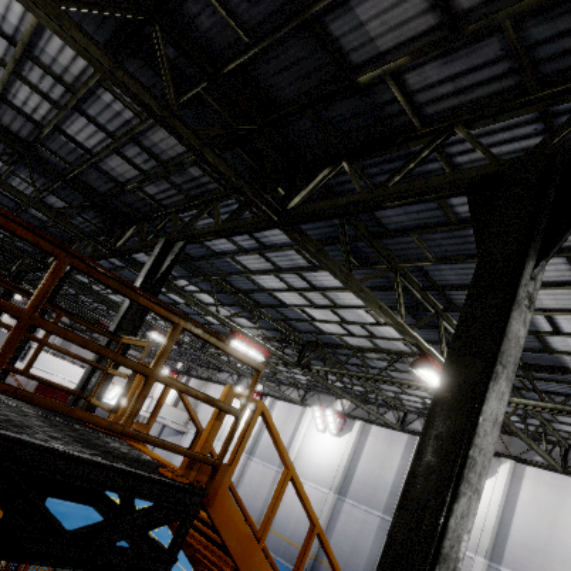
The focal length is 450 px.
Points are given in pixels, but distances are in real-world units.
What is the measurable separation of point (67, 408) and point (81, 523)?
1620 centimetres

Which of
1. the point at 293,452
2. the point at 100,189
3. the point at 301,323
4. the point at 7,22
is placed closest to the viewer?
the point at 7,22

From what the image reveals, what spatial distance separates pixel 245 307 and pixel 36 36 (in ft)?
34.1

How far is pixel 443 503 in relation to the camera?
114 inches

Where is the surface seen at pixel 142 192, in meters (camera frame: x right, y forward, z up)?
(-3.28, 11.57, 2.09)

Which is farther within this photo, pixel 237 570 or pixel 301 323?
pixel 301 323

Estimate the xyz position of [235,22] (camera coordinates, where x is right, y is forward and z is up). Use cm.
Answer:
(-54, 592, 307)

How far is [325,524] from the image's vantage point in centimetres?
2105

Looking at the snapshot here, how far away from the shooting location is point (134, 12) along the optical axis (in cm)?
620

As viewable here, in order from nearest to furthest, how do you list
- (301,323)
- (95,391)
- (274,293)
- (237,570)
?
1. (237,570)
2. (95,391)
3. (274,293)
4. (301,323)

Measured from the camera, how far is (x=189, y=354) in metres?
34.5

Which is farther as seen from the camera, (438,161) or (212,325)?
(212,325)

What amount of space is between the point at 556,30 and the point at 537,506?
54.6 ft

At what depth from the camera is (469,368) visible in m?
3.35

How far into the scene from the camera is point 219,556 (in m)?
5.29

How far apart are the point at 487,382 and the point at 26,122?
11333mm

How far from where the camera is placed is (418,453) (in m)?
3.25

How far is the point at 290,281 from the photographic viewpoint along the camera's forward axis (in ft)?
42.0

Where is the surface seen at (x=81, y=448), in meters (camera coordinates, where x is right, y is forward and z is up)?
(-1.68, 3.89, -1.39)

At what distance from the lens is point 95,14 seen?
7.02 meters

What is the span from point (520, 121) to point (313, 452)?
22241 mm

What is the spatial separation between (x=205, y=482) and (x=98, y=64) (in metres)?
4.87

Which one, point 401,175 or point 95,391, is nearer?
point 401,175
